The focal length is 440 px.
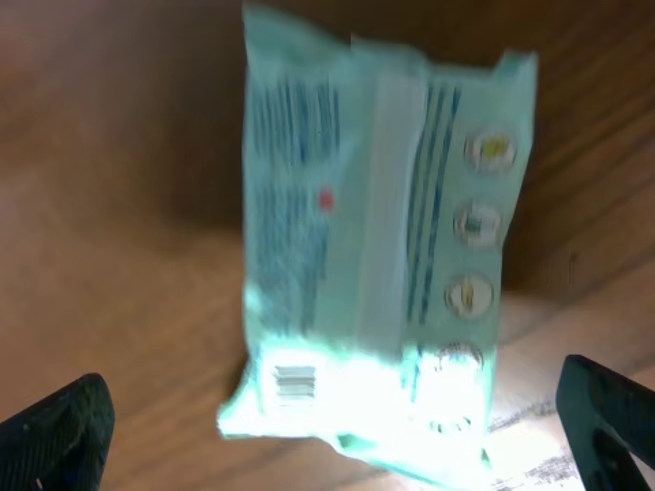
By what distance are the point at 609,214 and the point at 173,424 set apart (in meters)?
0.160

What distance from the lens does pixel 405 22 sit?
133 millimetres

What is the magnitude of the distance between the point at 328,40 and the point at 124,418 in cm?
15.1

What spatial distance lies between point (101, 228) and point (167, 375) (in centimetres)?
5.8

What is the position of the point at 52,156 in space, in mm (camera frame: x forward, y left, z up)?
(158, 99, 32)

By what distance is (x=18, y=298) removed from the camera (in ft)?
0.545

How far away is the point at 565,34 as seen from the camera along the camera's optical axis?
12.6 cm

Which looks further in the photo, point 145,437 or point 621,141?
point 145,437

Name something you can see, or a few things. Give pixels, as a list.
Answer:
- pale teal plastic packet (370, 246)

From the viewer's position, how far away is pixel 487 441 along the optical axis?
14.2cm

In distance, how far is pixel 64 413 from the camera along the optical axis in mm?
78

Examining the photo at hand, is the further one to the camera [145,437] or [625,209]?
[145,437]

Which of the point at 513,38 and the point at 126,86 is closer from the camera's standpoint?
the point at 513,38

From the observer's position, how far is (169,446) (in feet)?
0.530

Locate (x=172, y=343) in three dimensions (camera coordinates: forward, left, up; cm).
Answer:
(15.7, 5.5, -3.5)

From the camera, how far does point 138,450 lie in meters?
0.164

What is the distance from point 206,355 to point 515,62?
13.6 centimetres

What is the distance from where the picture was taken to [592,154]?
128 millimetres
